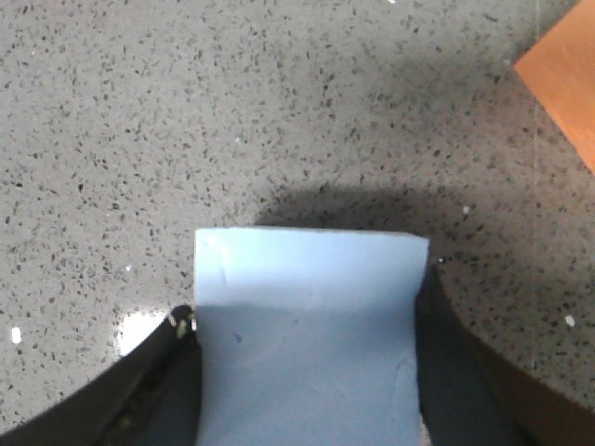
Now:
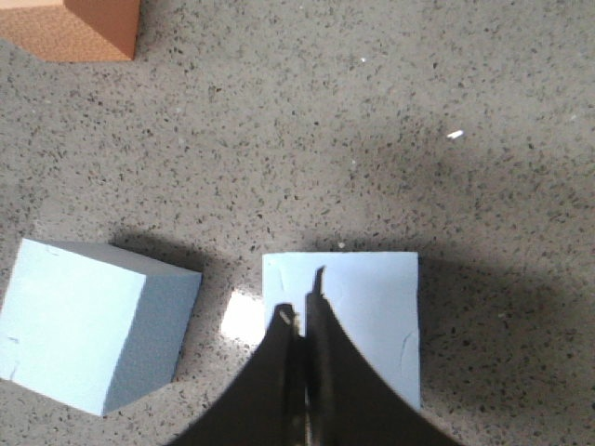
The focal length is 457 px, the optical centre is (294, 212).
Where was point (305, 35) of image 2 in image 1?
out of view
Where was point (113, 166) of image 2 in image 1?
out of view
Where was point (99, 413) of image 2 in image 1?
out of view
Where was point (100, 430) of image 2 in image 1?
out of view
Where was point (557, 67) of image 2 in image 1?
[217, 159]
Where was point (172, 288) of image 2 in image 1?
out of view
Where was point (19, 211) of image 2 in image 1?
out of view
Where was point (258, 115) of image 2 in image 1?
out of view
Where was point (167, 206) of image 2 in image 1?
out of view
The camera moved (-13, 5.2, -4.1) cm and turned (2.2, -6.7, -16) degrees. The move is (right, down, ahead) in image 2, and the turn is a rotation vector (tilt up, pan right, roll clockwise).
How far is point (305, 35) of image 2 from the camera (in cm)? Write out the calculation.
Same point in image 1: out of view, so can't triangulate
Depth by eye: about 24.9 cm
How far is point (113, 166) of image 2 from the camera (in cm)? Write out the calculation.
Same point in image 1: out of view, so can't triangulate
Depth by eye: about 26.2 cm
